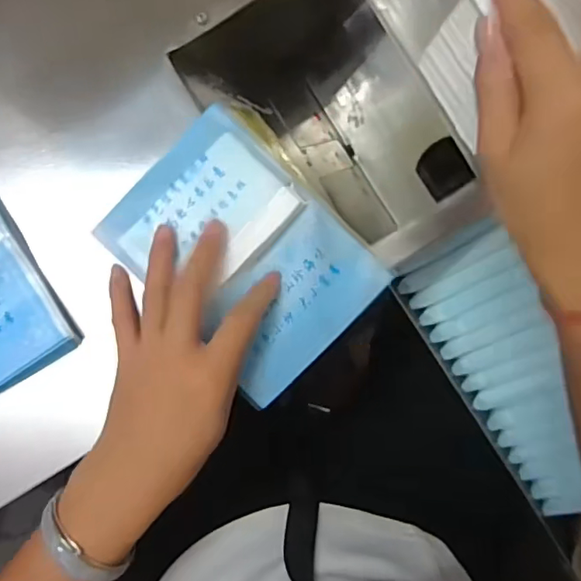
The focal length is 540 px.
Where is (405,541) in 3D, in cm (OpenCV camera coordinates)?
(8.3, 18.5, 40.1)

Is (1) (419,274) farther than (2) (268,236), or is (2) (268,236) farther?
(1) (419,274)

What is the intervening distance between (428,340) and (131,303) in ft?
0.823

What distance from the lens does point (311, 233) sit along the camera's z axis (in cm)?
34.7

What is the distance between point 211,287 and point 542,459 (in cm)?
31.9

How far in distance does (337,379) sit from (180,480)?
17.26 inches

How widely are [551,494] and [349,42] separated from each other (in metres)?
0.421

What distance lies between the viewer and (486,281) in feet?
1.435

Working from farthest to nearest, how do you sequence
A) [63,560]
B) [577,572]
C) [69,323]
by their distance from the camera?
[577,572] → [69,323] → [63,560]

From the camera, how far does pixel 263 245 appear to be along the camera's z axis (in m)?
0.340

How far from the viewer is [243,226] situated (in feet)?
1.113

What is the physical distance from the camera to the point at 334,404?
2.360 ft

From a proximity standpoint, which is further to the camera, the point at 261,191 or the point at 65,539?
the point at 261,191

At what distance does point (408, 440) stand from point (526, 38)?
0.545 meters

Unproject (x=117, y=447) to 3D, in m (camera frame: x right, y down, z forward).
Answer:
(-0.100, 0.090, 0.298)

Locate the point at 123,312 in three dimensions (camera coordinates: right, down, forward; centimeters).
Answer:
(-10.3, 1.4, 32.4)

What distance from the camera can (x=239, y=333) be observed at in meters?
0.308

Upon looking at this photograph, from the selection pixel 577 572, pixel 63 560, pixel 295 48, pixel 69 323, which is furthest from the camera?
pixel 295 48

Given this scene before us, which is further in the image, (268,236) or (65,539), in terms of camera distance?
(268,236)

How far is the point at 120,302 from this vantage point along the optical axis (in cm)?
32.8

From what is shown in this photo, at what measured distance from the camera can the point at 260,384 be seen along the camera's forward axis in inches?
13.42

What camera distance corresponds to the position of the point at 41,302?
0.323 meters

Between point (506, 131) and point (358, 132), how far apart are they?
10.41 inches
